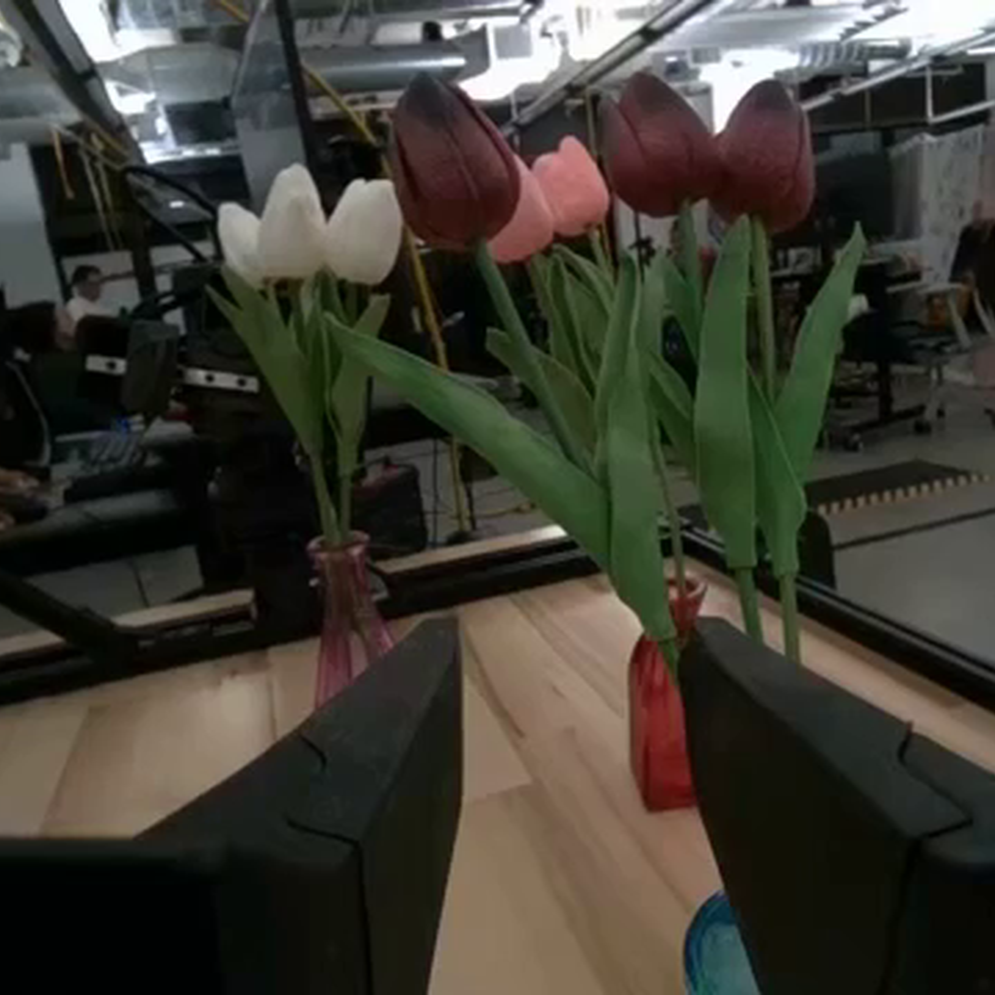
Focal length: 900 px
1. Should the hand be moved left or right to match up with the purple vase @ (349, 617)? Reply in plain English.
For alignment with the purple vase @ (349, 617), the direction of travel is left.
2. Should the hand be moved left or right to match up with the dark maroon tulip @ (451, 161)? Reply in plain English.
For alignment with the dark maroon tulip @ (451, 161), the direction of travel is left.
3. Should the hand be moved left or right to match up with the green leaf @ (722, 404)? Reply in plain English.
For alignment with the green leaf @ (722, 404), the direction of travel is right.
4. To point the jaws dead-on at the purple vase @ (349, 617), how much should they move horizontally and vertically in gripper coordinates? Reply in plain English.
The sideways and vertical offset from the gripper's axis to the purple vase @ (349, 617) is 7.9 centimetres left and 14.2 centimetres down.
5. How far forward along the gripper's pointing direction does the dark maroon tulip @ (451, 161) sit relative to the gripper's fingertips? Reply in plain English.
Along the gripper's pointing direction, the dark maroon tulip @ (451, 161) lies ahead of the fingertips by 14.8 centimetres.
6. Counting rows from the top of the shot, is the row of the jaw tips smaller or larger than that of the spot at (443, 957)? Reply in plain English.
The row number is smaller for the jaw tips.
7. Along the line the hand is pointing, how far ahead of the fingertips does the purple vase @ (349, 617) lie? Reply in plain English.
Measured along the approach axis, the fingertips are short of the purple vase @ (349, 617) by 27.7 centimetres.
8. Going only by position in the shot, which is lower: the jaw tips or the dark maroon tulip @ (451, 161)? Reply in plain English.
The jaw tips are lower in the shot.
